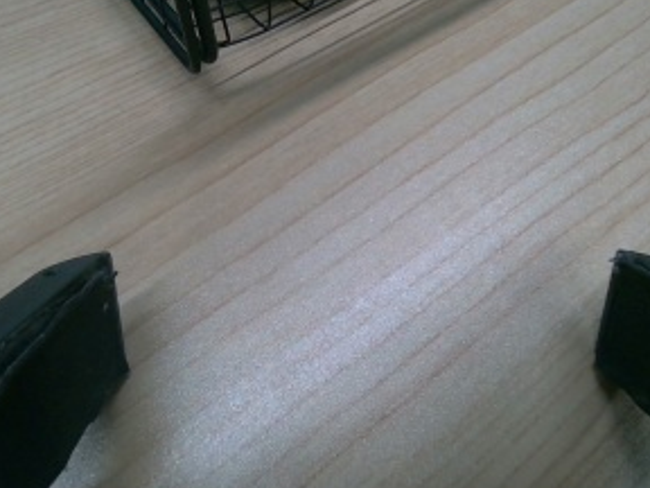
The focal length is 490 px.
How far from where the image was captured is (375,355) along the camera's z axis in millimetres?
95

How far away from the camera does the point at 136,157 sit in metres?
0.114

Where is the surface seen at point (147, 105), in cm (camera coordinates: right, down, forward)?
(-4.5, -3.5, 12.1)

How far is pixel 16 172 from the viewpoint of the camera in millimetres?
111

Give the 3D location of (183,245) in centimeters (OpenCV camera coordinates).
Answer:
(-3.1, 0.0, 10.5)

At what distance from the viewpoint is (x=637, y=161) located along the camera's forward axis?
11.8 centimetres

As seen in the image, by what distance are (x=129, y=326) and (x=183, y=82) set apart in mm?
65

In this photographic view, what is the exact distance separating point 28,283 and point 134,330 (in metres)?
0.029

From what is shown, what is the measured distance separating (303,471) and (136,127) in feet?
0.286

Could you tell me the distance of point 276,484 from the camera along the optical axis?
0.085m

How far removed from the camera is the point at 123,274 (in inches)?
3.99

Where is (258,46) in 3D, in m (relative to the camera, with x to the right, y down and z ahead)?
(-0.018, -0.054, 0.132)

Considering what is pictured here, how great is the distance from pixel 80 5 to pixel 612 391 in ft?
0.540

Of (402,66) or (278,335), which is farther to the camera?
(402,66)

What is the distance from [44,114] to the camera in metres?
0.119

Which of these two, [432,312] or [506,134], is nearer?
[432,312]

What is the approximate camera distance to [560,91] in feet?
0.418

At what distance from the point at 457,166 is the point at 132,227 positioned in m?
0.076

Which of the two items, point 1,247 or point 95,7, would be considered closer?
point 1,247

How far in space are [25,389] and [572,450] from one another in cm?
8.9

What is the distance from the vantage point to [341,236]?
0.350 feet
